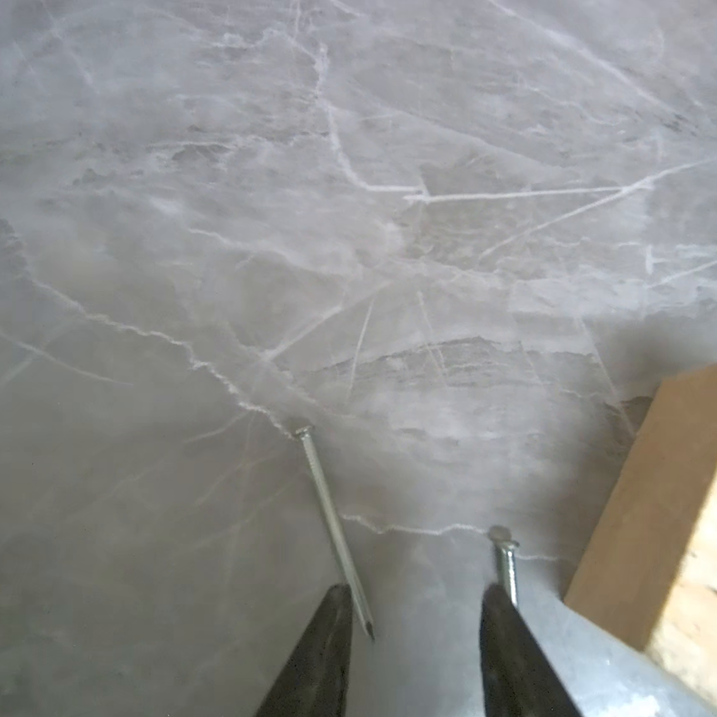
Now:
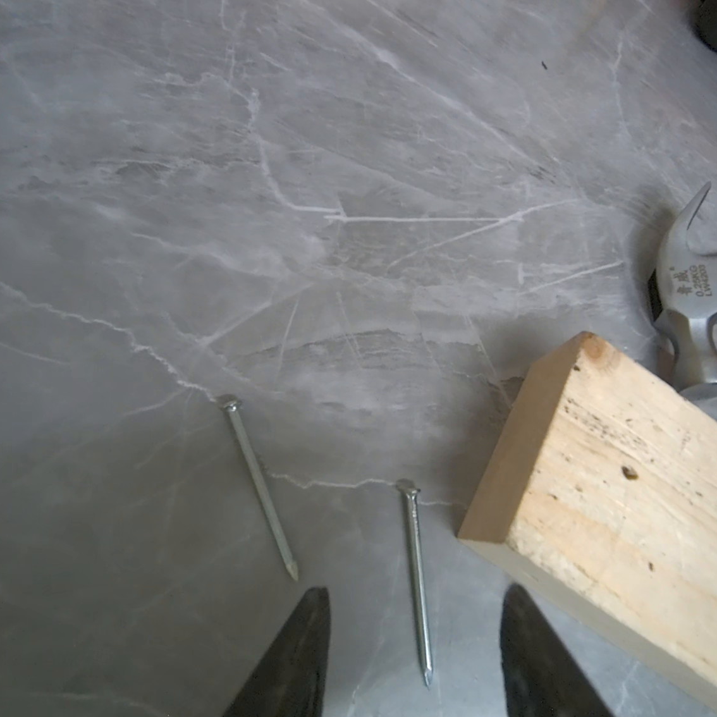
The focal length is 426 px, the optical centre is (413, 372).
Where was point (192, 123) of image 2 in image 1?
[253, 92]
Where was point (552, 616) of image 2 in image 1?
[684, 709]
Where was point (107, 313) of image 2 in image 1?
[165, 324]
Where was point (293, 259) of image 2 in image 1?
[367, 252]
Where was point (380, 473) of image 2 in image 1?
[468, 517]
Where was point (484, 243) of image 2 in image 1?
[601, 221]
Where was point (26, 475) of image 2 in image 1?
[86, 509]
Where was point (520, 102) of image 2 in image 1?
[650, 29]
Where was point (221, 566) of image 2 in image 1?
[288, 622]
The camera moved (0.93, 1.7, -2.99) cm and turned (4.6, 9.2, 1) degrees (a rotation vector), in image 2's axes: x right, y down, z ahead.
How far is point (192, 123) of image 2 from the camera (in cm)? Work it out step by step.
Same point in image 1: (253, 92)
Lens distortion: small, but non-square pixels can throw off triangulation
Estimated depth ≈ 18.0 cm
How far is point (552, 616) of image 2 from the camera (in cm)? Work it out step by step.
Same point in image 1: (684, 709)
Lens distortion: small, but non-square pixels can throw off triangulation
Estimated depth ≈ 16.0 cm
